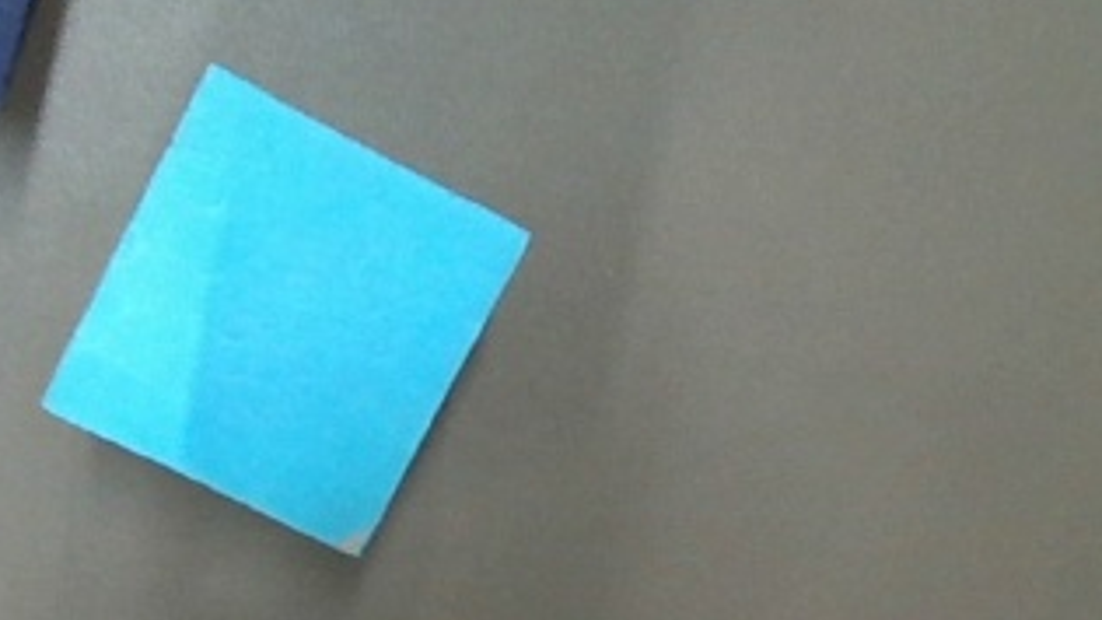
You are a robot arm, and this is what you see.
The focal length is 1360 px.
Tell me which way the light blue block at (285, 317) should move sideways to be centred in the frame.
(A) left
(B) right
B
For grasp planning: is the width of the light blue block at (285, 317) more than 3.1cm?
(A) No
(B) Yes
B
